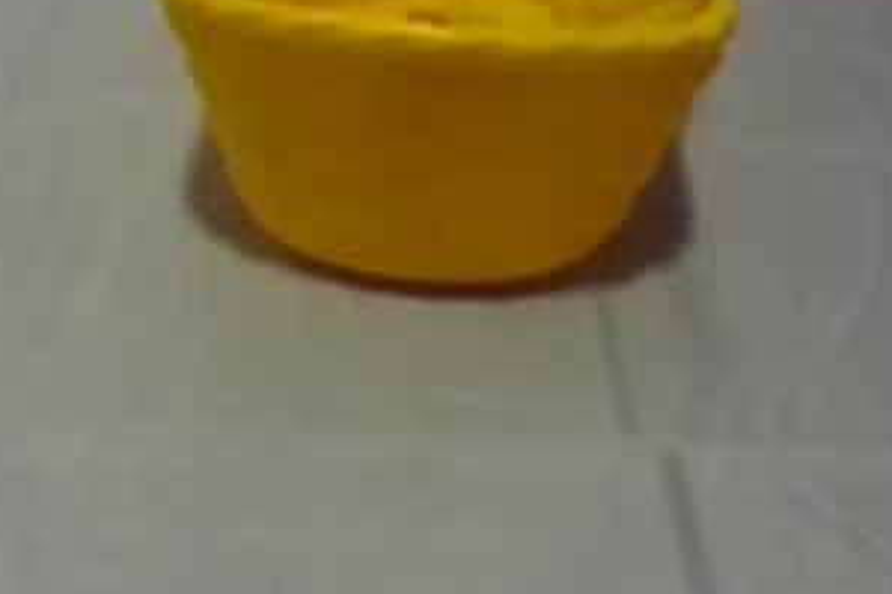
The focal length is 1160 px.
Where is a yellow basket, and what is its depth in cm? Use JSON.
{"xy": [453, 60], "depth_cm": 29.8}
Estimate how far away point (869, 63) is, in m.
0.532
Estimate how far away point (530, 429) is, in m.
0.352
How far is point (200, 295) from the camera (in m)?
0.377
